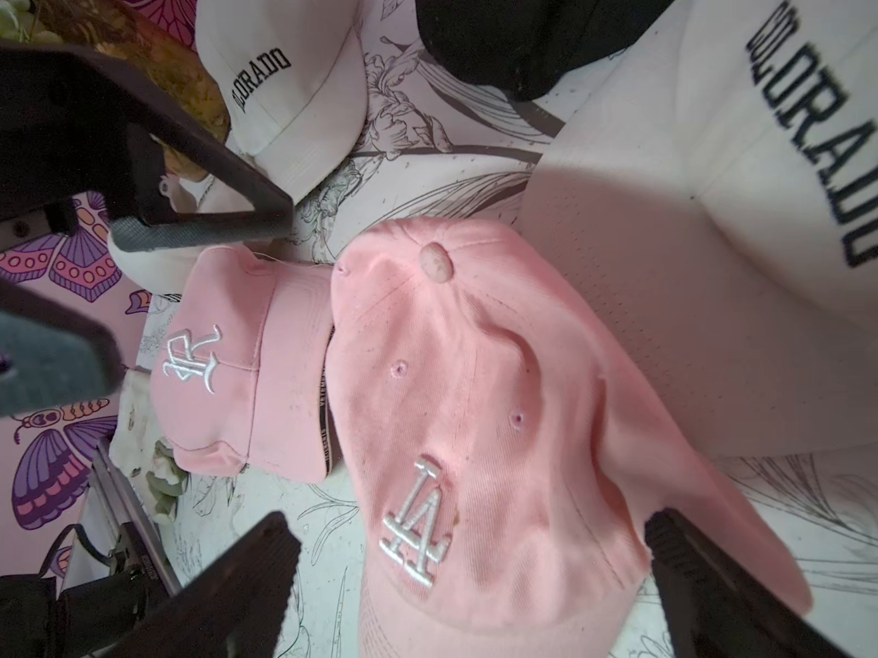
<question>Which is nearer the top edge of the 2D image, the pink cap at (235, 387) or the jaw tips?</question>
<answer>the pink cap at (235, 387)</answer>
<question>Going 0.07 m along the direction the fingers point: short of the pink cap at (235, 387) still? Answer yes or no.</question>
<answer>yes</answer>
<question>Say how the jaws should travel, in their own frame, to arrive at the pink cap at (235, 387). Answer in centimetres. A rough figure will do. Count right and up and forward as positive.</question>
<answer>(-17, -7, 16)</answer>
